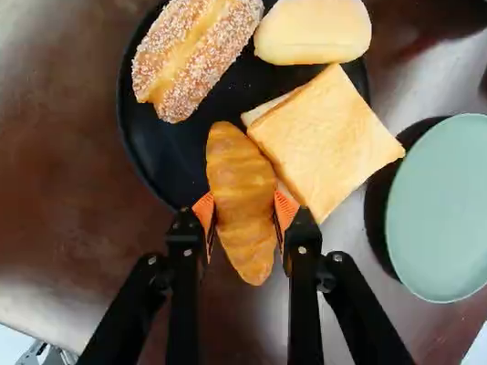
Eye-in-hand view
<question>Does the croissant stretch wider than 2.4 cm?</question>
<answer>Yes</answer>
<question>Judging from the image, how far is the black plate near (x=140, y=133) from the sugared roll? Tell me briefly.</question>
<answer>About 9.6 cm, straight-line.</answer>
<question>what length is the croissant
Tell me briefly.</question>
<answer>It measures roughly 13.7 cm.</answer>
